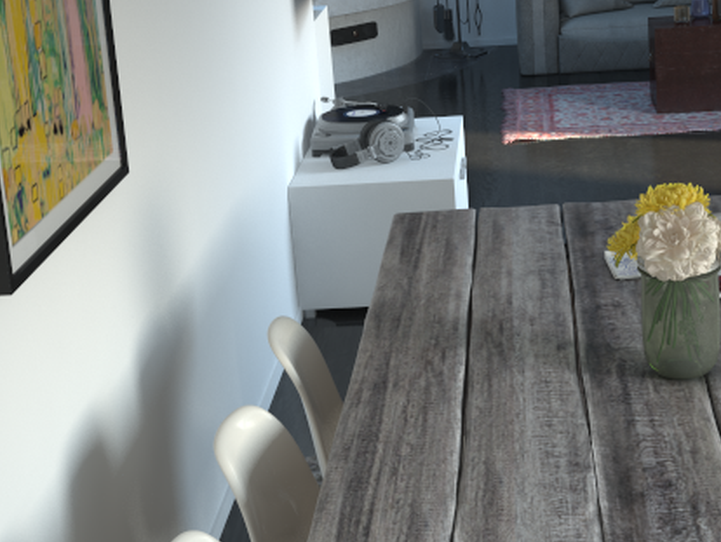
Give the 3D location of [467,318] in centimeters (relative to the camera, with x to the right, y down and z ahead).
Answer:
(23, 10, 330)

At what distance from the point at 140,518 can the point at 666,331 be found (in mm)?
1261

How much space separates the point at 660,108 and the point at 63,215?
20.3 feet

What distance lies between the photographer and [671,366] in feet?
9.28

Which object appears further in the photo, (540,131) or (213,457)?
(540,131)

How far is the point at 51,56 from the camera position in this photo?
282cm

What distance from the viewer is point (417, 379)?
2979 millimetres

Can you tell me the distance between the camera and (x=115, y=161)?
10.6ft

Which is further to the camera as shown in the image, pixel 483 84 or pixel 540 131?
pixel 483 84

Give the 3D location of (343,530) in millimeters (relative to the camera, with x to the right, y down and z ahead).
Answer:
(-24, 398, 2410)

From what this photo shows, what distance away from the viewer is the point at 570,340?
311cm

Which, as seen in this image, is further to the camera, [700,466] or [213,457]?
[213,457]

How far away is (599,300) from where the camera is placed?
3.32 metres

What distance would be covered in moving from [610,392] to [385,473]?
19.3 inches

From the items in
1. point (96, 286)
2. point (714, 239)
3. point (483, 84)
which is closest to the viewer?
point (714, 239)

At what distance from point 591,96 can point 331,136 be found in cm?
358

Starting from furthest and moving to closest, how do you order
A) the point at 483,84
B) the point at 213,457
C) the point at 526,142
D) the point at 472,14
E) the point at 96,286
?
the point at 472,14, the point at 483,84, the point at 526,142, the point at 213,457, the point at 96,286

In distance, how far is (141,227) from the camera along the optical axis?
11.5ft

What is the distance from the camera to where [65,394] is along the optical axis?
115 inches

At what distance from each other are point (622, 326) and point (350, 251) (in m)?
2.58

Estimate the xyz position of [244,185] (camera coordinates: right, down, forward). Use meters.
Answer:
(-0.35, -0.26, 4.78)

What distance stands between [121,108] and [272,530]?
97 centimetres

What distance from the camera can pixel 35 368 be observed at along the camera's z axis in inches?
108
